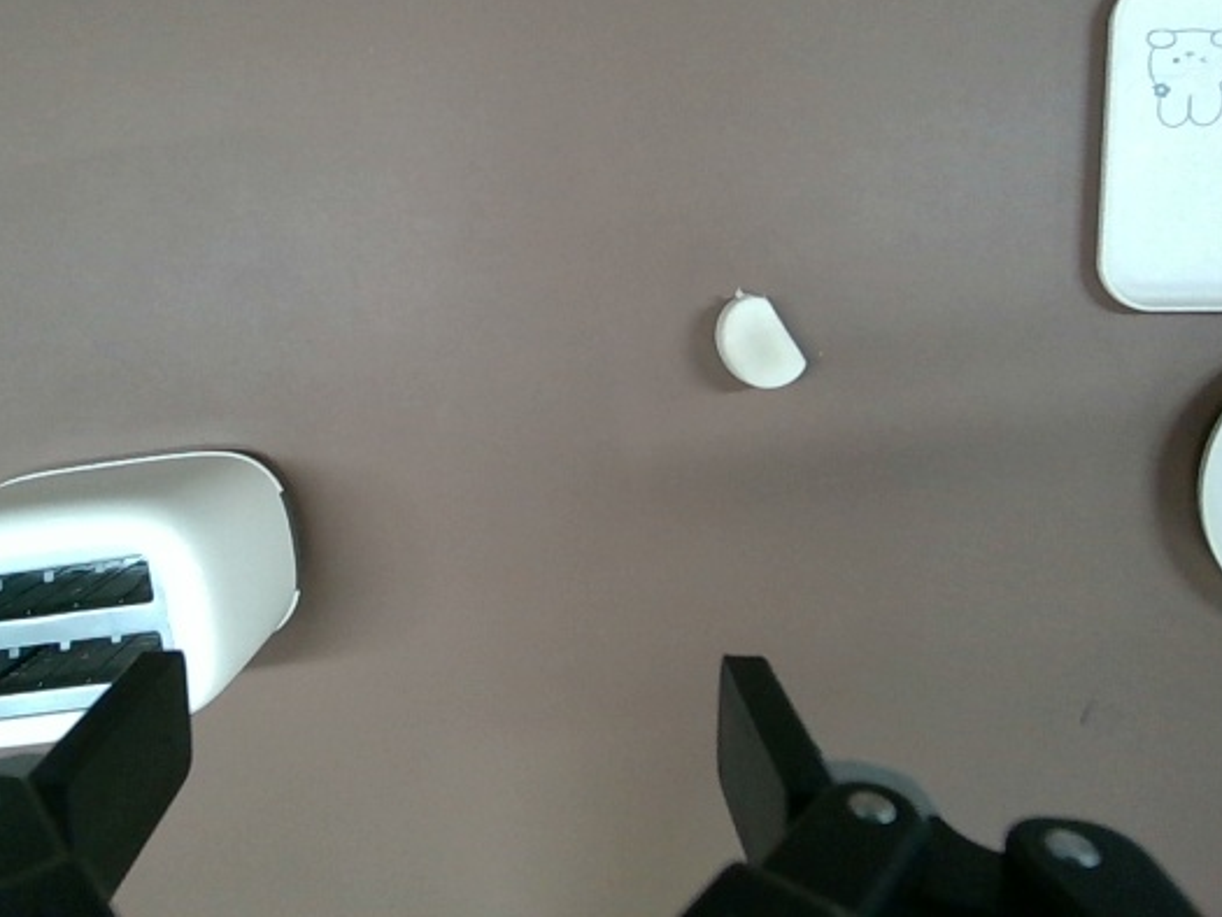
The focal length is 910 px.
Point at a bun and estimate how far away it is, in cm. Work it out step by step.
Pixel: (759, 343)
Edges: (727, 302), (781, 387)
Size in pixels = √((781 - 727)² + (387 - 302)²) = 101 px
Real size ≈ 6.4 cm
Distance = focal length · real size / size in pixels = 910 · 6.4 / 101 = 57.7 cm
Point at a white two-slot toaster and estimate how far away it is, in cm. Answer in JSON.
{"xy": [64, 594], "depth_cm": 53.3}
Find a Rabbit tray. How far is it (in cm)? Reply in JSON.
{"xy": [1178, 175], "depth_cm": 59.2}
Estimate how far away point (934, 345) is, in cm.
60.9
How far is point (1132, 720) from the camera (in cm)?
62.0
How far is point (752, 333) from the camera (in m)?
0.581
